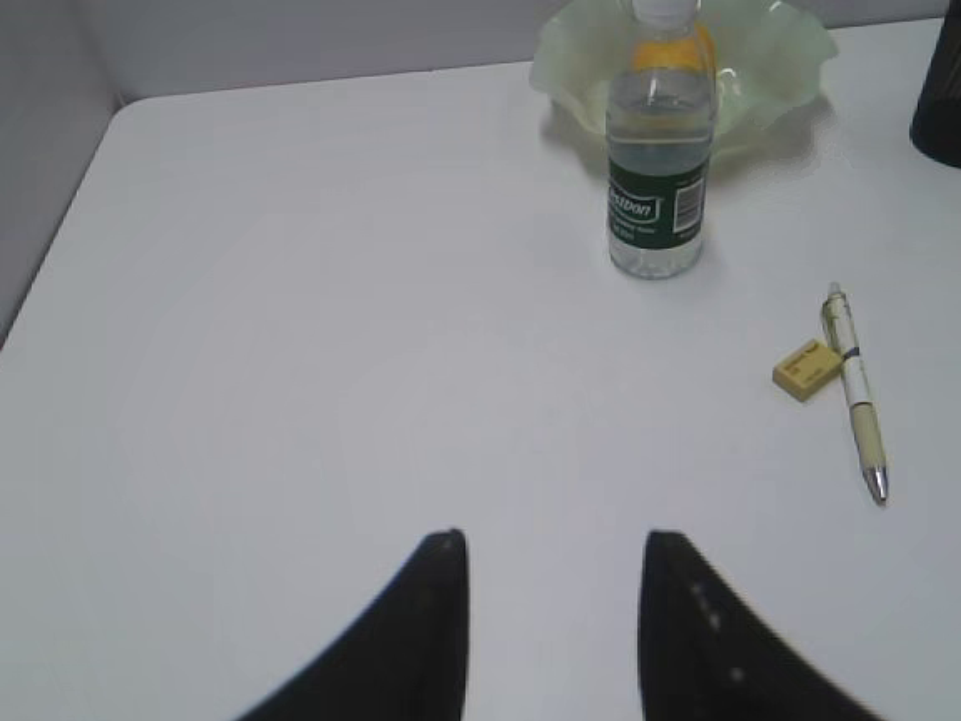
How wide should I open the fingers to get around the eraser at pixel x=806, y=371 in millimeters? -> Maybe 23 mm.
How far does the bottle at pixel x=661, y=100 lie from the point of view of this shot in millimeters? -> 428 mm.
